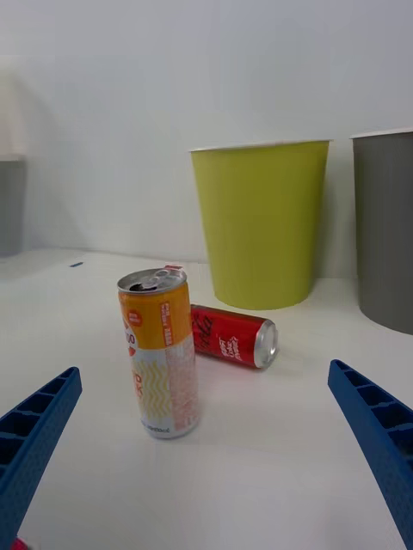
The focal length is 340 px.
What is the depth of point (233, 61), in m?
0.550
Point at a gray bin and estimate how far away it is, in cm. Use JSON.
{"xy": [384, 228], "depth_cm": 38.0}
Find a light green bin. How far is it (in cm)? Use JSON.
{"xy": [259, 224], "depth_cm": 44.4}
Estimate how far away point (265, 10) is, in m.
0.506
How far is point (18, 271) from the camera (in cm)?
77.1
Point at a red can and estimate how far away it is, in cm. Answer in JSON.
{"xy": [233, 335], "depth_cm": 34.5}
